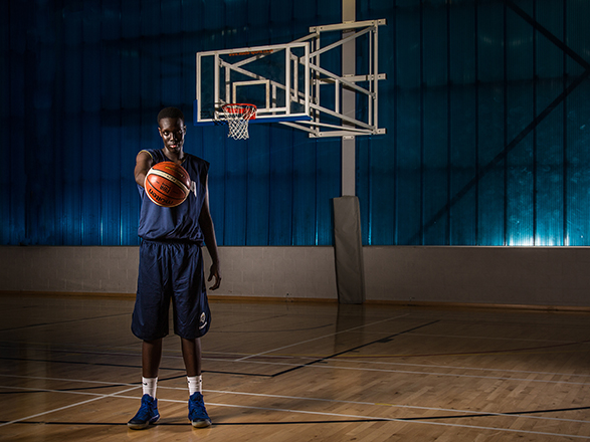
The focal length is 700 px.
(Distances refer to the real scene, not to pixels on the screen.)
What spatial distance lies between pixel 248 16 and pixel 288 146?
115 inches

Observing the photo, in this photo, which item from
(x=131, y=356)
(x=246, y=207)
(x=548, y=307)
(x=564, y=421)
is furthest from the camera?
(x=246, y=207)

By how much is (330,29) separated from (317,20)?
1.30 metres

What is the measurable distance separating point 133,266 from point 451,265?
6633 millimetres

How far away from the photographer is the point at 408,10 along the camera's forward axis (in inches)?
531

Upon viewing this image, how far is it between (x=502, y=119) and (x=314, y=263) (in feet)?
14.5

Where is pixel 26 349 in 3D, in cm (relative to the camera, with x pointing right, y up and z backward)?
(-281, -134, -734)

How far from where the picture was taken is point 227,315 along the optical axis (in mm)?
11085

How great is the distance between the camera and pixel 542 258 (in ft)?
40.0

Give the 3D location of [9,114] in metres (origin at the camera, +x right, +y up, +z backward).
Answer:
(-6.71, 2.51, -16.48)

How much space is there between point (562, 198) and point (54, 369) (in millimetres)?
9331

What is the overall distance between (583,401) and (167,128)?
133 inches

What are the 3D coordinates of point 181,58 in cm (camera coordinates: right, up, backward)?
(-244, 348, -1506)

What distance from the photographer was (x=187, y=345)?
4.07 meters

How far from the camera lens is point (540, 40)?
499 inches

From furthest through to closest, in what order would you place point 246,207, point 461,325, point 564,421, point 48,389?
point 246,207
point 461,325
point 48,389
point 564,421

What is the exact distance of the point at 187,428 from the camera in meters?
4.09

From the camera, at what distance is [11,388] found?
5284mm

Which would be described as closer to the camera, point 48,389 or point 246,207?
point 48,389

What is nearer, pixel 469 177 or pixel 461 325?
pixel 461 325

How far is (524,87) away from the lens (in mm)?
12706

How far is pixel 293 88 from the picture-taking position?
1056 centimetres
